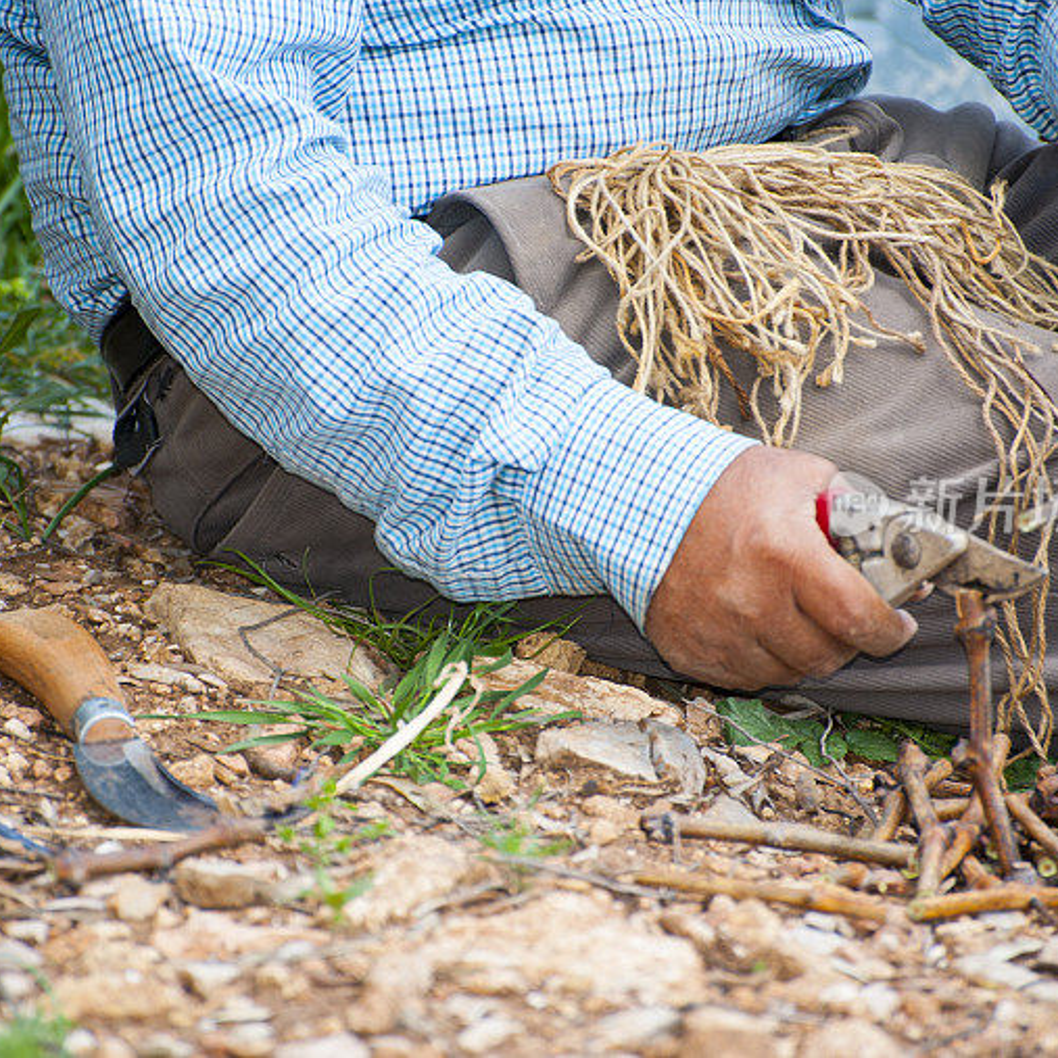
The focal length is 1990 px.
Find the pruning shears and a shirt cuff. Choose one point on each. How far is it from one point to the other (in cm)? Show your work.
Pruning shears: pixel (915, 547), depth ≈ 94.0 cm
Shirt cuff: pixel (622, 493), depth ≈ 98.3 cm
Gap in the image plane ≈ 13.7 cm
Depth gap = 98.3 - 94.0 = 4.3 cm
Straight-line distance = √(gap in the image plane² + depth gap²) = √(13.7² + 4.3²) = 14.4 cm
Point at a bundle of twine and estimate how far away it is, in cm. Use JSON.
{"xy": [808, 305], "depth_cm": 108.4}
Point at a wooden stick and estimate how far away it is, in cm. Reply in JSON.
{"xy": [983, 729], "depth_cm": 97.5}
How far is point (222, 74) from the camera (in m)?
1.012
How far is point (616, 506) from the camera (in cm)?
98.5
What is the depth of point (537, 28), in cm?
114.0
